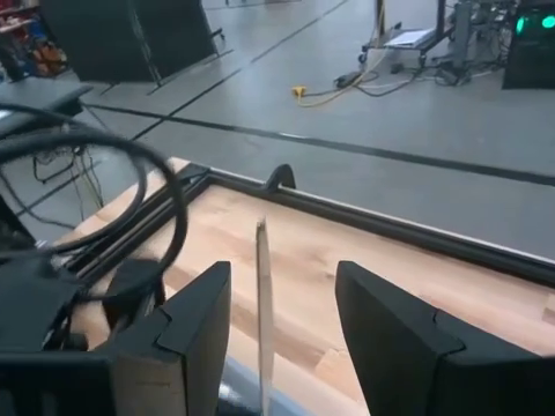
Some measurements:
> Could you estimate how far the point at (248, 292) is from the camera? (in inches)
Around 20.3 inches.
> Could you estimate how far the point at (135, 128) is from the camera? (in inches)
Around 133.0 inches.
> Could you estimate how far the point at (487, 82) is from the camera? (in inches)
Around 104.7 inches.
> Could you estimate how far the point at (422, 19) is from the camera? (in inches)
Around 133.1 inches.
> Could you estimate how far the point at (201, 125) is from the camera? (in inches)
Around 123.6 inches.
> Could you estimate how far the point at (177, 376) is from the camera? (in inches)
Around 2.1 inches.
